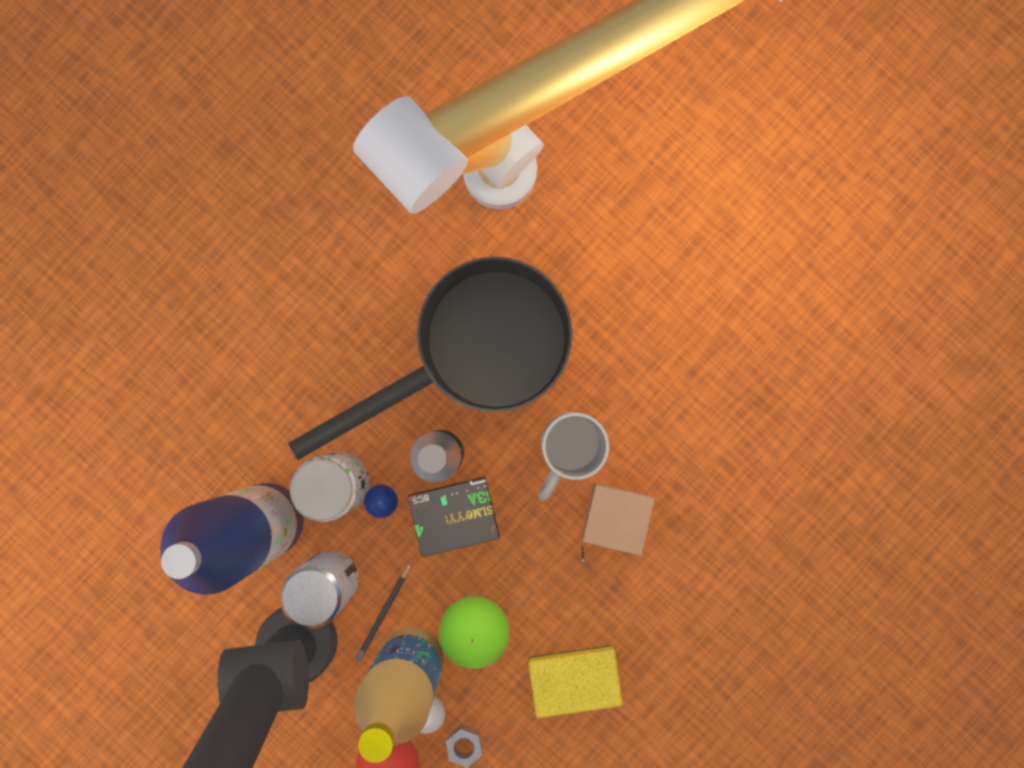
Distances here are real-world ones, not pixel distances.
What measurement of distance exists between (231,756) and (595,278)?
0.65 meters

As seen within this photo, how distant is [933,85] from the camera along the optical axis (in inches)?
47.49

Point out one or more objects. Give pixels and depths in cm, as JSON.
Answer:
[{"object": "jar", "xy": [329, 486], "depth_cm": 108.3}, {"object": "bottle", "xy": [437, 455], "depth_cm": 107.9}]

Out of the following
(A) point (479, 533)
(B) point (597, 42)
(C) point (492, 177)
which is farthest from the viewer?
(A) point (479, 533)

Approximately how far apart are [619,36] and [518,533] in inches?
22.58

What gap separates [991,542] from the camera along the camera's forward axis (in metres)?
1.20

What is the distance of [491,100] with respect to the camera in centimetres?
86.3

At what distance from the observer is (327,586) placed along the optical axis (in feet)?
3.55

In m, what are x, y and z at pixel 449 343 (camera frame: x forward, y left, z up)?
(1.202, 0.074, 0.048)

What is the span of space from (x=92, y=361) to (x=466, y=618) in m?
0.54

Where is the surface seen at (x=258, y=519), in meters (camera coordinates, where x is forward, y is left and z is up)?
(1.019, 0.253, -0.135)

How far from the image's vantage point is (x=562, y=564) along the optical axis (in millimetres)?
1201

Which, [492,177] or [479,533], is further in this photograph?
[479,533]

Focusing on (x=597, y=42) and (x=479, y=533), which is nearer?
(x=597, y=42)

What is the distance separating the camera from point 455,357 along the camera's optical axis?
1202 mm

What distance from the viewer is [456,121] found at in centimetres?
85.0

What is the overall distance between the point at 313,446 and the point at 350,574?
167 millimetres

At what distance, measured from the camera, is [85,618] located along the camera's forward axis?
1.21 metres
